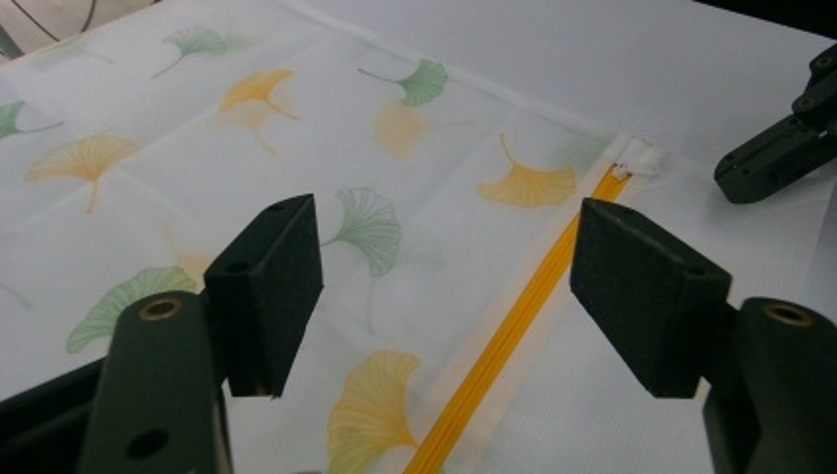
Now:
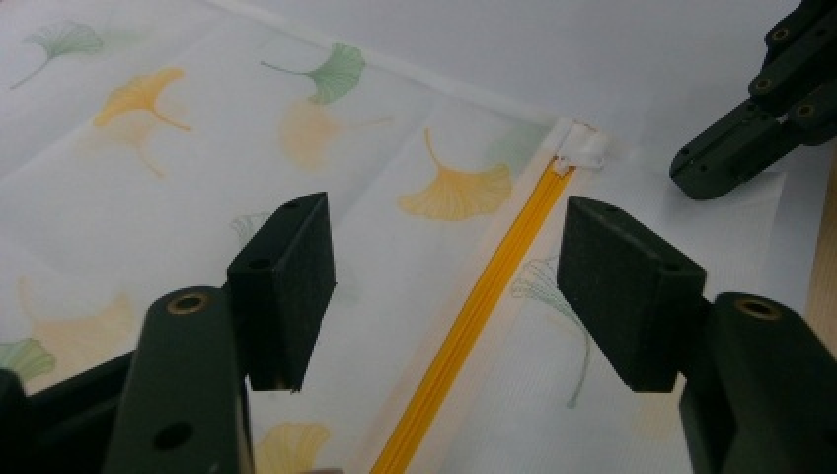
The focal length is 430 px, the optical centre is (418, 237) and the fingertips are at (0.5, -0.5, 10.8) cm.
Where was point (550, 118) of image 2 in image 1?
[611, 133]
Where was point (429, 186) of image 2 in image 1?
[504, 178]
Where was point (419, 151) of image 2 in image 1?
[495, 150]
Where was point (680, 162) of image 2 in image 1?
[724, 167]
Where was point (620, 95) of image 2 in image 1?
[674, 118]
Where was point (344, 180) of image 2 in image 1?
[429, 168]
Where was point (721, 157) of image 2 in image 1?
[762, 163]
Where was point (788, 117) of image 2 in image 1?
[827, 132]
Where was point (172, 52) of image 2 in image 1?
[283, 56]
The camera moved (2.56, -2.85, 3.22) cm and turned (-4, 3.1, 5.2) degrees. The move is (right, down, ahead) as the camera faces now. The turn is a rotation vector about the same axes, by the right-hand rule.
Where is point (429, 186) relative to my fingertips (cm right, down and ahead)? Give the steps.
In image 1: (504, 178)
Lens distortion: small
Without the rotation = (504, 178) rotated by (4, -3.1, -5.2) degrees = (474, 141)
Disparity in x = 474 - 429 = 45 px
Pixels from centre = 474 - 418 = 56 px
Depth = (focal length * move right - pixels from centre * move ahead) / disparity = (430 * 2.56 - 56 * 3.22) / 45 = (1100.8 - 180.32) / 45 = 920.48 / 45 = 20.5 cm
Right of the camera = (x - centre x) * depth / focal length = (429 - 418) * 20.5 / 430 = 0.5 cm
Down from the camera = (y - centre y) * depth / focal length = (186 - 237) * 20.5 / 430 = -2.4 cm
Offset = (right, down, depth) - fingertips = (0.5, -2.4, 20.5) - (0.5, -0.5, 10.8) = (0.0, -1.9, 9.7) cm
Would the fingertips close on that exact spot? no
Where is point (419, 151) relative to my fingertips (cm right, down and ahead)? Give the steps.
In image 1: (495, 150)
Lens distortion: small
Without the rotation = (495, 150) rotated by (4, -3.1, -5.2) degrees = (463, 113)
Disparity in x = 463 - 419 = 44 px
Pixels from centre = 463 - 418 = 45 px
Depth = (focal length * move right - pixels from centre * move ahead) / disparity = (430 * 2.56 - 45 * 3.22) / 44 = (1100.8 - 144.9) / 44 = 955.9 / 44 = 21.7 cm
Right of the camera = (x - centre x) * depth / focal length = (419 - 418) * 21.7 / 430 = 0.1 cm
Down from the camera = (y - centre y) * depth / focal length = (151 - 237) * 21.7 / 430 = -4.3 cm
Offset = (right, down, depth) - fingertips = (0.1, -4.3, 21.7) - (0.5, -0.5, 10.8) = (-0.4, -3.8, 10.9) cm
Would the fingertips close on that exact spot? no
